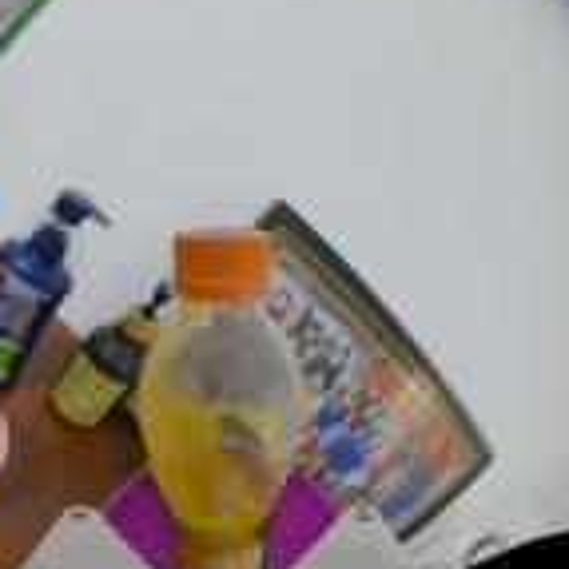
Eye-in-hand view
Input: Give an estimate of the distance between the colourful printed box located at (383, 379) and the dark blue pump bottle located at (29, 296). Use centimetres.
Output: Estimated: 45.1 cm.
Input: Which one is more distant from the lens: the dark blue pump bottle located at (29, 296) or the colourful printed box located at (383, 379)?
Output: The colourful printed box, I'd say.
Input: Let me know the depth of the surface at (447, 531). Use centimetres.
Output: The surface at (447, 531) sits about 61.3 cm away.
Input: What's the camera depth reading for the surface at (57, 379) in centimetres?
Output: Looks like 33.8 cm.
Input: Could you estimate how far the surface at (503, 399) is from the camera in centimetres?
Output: That's 57.6 cm.
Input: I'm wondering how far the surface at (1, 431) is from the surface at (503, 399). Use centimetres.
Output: That's roughly 78.8 cm.
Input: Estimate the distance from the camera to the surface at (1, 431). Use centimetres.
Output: 17.8 cm, roughly.
